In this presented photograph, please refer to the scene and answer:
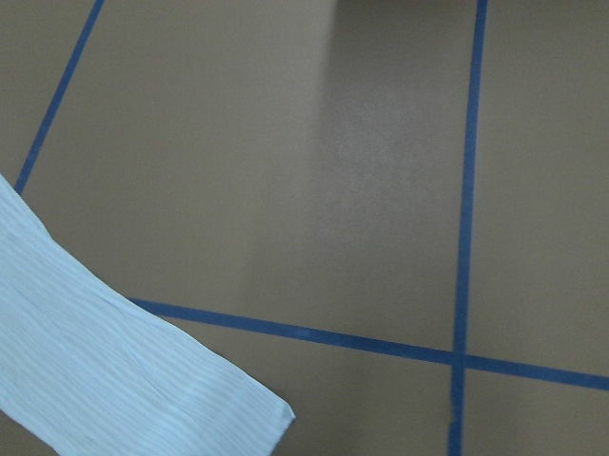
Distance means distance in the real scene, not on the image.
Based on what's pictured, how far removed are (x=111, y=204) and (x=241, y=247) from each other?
0.126 m

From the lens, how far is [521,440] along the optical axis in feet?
1.032

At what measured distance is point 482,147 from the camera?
39.3cm

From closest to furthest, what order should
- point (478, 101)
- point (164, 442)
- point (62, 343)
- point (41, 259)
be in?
point (164, 442) < point (62, 343) < point (41, 259) < point (478, 101)

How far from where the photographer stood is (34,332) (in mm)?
358

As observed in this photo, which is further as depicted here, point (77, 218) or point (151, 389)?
point (77, 218)

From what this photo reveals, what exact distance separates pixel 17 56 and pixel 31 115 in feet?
0.258

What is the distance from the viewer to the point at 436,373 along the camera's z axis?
33.2 centimetres

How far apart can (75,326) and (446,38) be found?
0.428 metres

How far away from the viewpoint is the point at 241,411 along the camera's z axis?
328 millimetres

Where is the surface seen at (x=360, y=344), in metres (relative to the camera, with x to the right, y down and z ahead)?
(0.042, 0.092, 0.342)

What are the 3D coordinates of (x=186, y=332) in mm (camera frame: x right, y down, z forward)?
(-96, 85, 352)

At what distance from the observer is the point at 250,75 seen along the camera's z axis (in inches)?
16.98

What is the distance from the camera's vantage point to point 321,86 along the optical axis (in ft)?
1.388

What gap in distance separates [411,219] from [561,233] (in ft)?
0.402

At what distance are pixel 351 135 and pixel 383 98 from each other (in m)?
0.050

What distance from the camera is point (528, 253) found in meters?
0.359

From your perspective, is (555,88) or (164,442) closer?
(164,442)

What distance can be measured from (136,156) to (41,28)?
0.199 meters

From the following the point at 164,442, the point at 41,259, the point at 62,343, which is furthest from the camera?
the point at 41,259

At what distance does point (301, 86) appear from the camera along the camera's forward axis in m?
0.424

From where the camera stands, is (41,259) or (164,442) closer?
(164,442)

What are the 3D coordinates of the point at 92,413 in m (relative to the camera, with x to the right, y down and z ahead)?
(-0.163, 0.143, 0.335)
